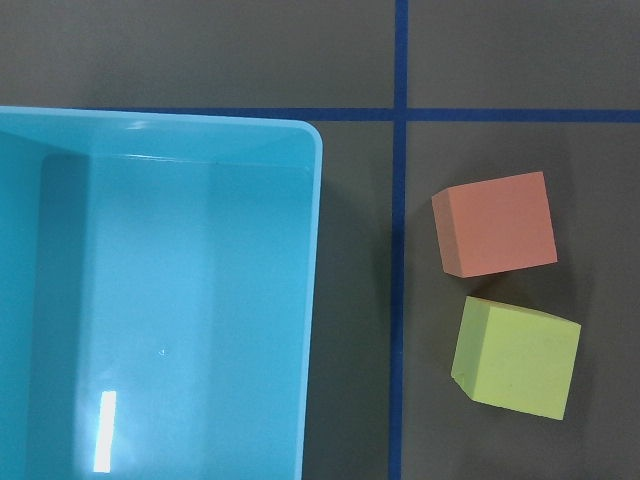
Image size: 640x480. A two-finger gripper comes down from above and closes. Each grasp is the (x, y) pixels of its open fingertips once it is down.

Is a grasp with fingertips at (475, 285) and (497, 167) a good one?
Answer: Yes

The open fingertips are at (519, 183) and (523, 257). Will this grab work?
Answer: No

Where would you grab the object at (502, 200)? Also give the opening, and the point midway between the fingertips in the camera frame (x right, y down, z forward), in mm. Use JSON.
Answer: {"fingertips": [[486, 286], [491, 165]], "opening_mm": 88, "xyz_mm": [122, -12, 337]}

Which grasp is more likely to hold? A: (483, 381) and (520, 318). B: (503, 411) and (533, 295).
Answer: B

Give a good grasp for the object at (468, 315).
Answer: [[497, 412], [521, 291]]

